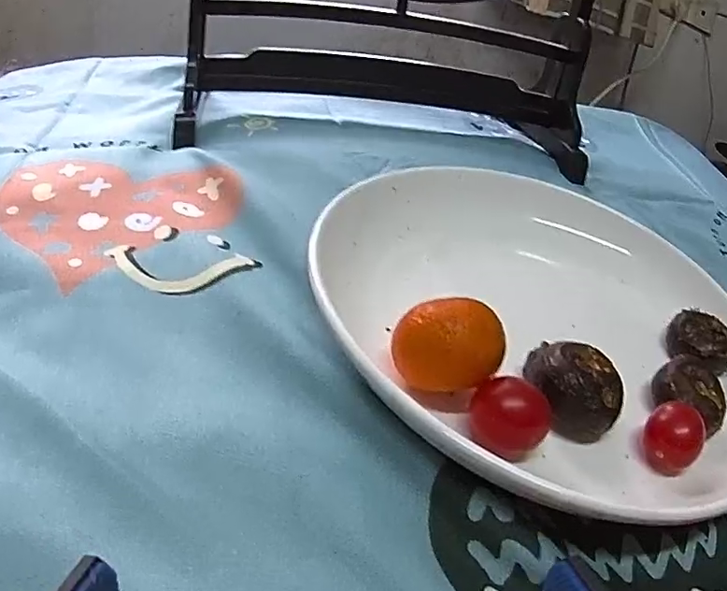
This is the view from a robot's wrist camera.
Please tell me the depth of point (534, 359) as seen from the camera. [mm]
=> I'd estimate 233 millimeters.
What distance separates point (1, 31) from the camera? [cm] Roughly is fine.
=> It's 88 centimeters away.
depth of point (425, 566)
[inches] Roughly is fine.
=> Approximately 7 inches.
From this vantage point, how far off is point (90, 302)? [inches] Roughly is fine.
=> 10 inches, roughly.
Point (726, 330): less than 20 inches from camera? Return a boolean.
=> true
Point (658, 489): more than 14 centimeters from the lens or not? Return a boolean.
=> true
